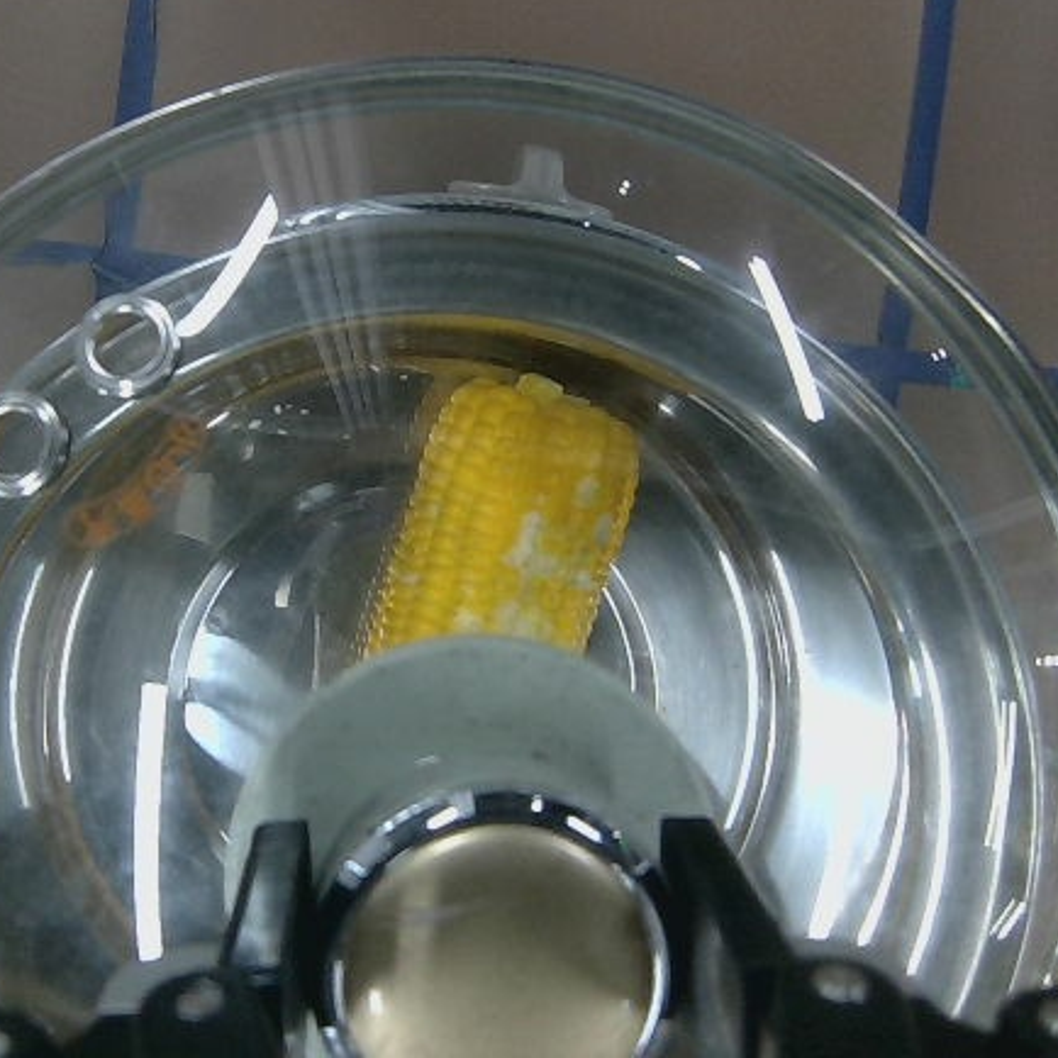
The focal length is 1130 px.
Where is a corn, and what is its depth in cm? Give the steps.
Position in the image: (508, 537)
Opposite edges: (407, 501), (610, 570)
Size in pixels = √((610 − 407)² + (570 − 501)²) = 214 px
Actual size ≈ 5.0 cm
Depth = focal length × actual size / size in pixels = 1130 × 5.0 / 214 = 26.4 cm
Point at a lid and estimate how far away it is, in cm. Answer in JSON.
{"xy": [883, 498], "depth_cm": 20.9}
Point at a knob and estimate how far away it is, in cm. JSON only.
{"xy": [469, 922], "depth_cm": 12.6}
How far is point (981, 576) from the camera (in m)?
0.200
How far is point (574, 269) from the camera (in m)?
0.203
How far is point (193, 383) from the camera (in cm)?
21.0
